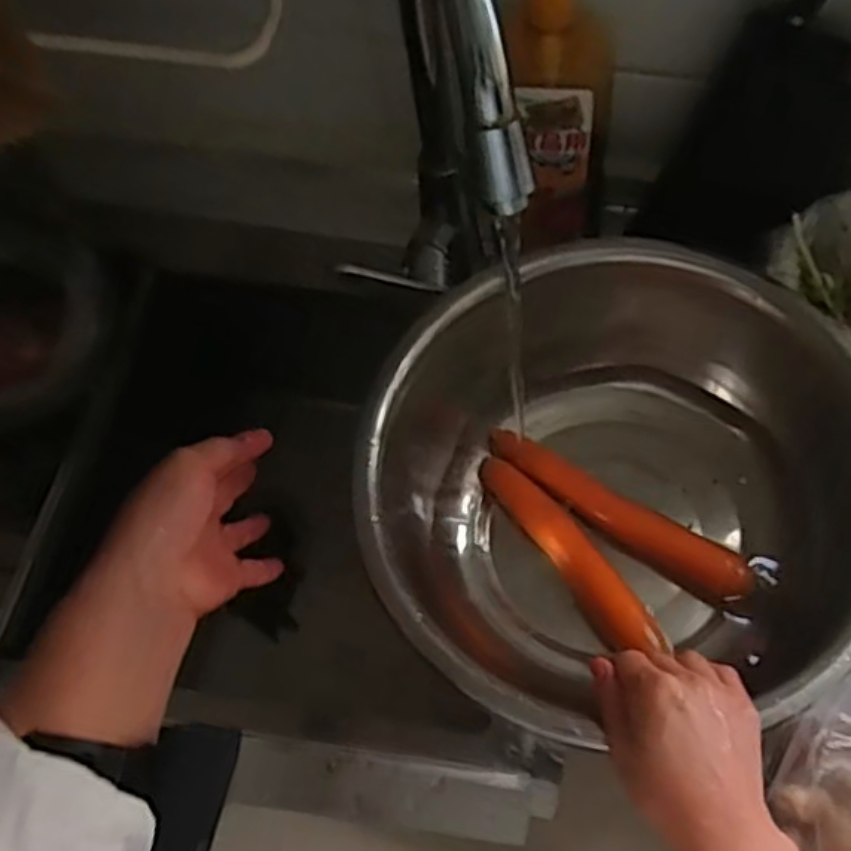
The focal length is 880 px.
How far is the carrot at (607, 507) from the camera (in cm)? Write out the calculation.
Opposite edges: (489, 446), (750, 594)
Real size ≈ 22.2 cm
Size in pixels = √((750 − 489)² + (594 − 446)²) = 300 px
Depth = focal length × real size ÷ size in pixels = 880 × 22.2 ÷ 300 = 65.1 cm
